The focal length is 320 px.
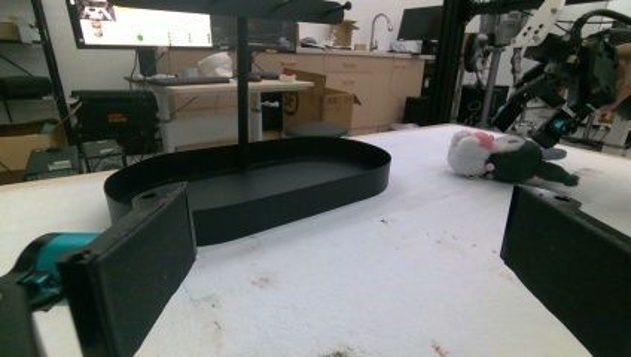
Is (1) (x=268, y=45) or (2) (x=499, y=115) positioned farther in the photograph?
(1) (x=268, y=45)

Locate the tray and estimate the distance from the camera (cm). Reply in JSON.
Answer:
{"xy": [246, 185], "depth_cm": 35.1}

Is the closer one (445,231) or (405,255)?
(405,255)

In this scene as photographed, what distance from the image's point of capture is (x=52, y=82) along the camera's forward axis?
2.204 meters

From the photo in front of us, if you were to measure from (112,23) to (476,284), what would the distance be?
1677 mm

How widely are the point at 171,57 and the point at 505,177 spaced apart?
1.896m

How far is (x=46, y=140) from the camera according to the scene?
6.224 ft

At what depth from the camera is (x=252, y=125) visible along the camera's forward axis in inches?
81.81

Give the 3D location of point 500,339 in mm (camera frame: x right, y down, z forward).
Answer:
(97, 85, 166)

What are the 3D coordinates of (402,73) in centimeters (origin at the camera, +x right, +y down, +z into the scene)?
(93.7, -110.1, 342.6)

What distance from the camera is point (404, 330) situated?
169mm

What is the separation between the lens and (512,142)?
37.7 centimetres

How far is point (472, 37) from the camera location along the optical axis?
3.404m

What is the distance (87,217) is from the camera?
0.899ft

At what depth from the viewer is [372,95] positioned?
3.322 meters

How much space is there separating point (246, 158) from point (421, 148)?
296 millimetres

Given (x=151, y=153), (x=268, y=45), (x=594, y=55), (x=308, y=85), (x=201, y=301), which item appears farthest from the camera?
(x=151, y=153)

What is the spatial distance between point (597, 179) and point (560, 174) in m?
0.103
